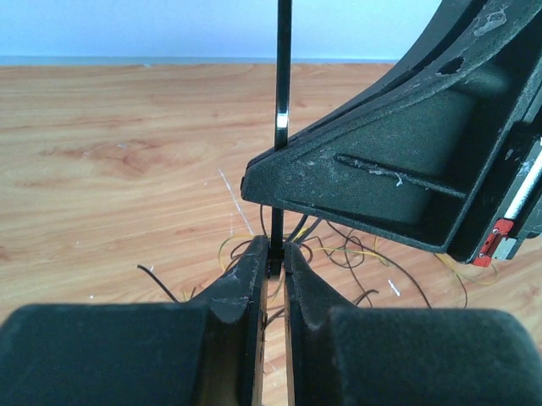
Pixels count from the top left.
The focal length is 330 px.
depth from camera for the spot at pixel column 190, row 150
In centimetres, please. Leave out the unit.
Answer: 44.4
I need the actual distance from the spot at pixel column 517, row 294 to the spot at pixel column 218, row 216, not the on-screen one. In centimetres, please. Leave out the unit.
Answer: 50.4
More than 7 cm between the camera and the spot at pixel column 528, row 229? Reply YES or NO.
Answer: YES.
